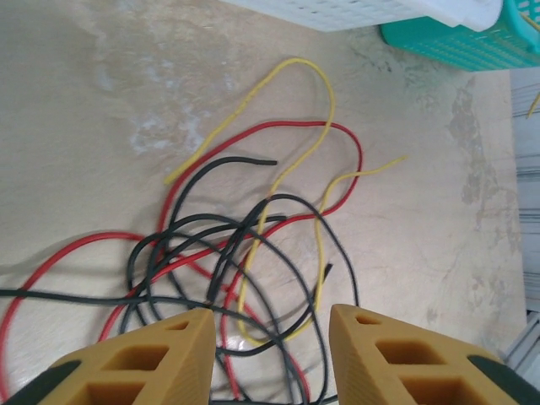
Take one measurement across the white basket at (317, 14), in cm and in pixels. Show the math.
Physical size ≈ 13.2 cm
Opposite edges: (271, 15), (498, 15)
Apparent size = 498 − 271 = 227 px
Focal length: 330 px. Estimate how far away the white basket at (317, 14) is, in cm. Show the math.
Distance = focal length × physical size ÷ apparent size = 330 × 13.2 ÷ 227 = 19.2 cm
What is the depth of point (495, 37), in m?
0.238
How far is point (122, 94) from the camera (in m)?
0.159
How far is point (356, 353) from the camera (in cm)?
6.7
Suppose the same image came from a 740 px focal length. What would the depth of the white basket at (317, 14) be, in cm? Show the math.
Distance = focal length × physical size ÷ apparent size = 740 × 13.2 ÷ 227 = 43.0 cm
